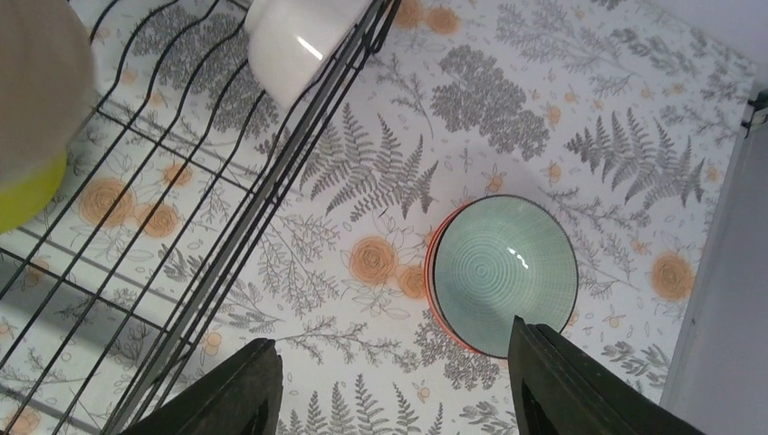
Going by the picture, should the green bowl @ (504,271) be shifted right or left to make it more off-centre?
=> Right.
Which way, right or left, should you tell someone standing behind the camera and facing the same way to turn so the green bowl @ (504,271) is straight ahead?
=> Right.
